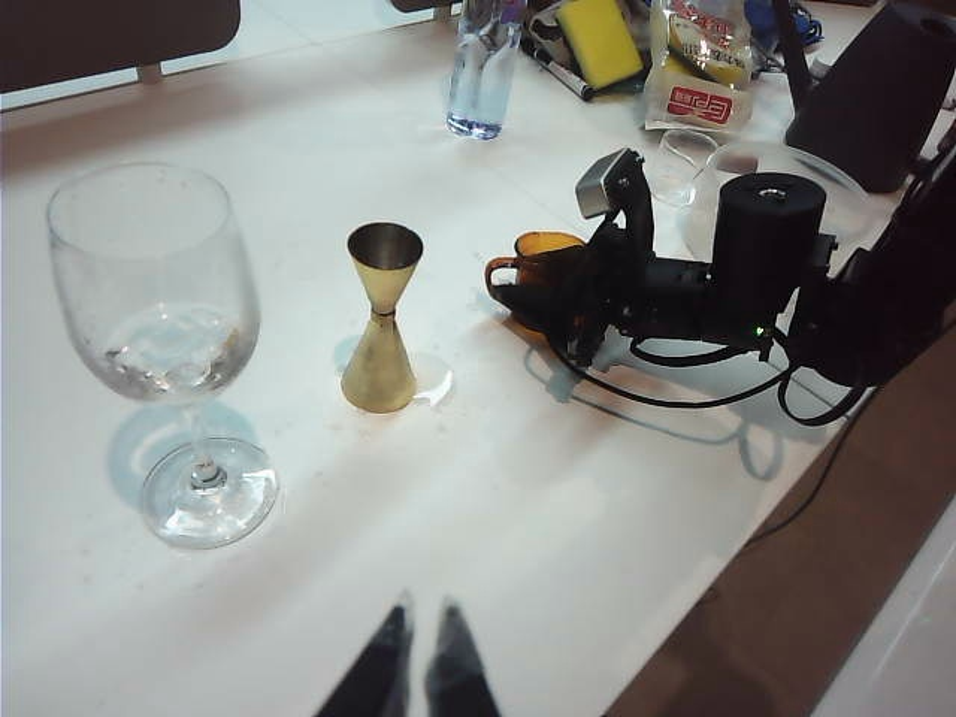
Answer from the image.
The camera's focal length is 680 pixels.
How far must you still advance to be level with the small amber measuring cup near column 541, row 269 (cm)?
39.6
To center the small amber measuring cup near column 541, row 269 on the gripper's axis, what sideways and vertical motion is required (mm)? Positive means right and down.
(+42, +100)
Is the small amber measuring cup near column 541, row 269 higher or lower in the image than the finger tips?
higher
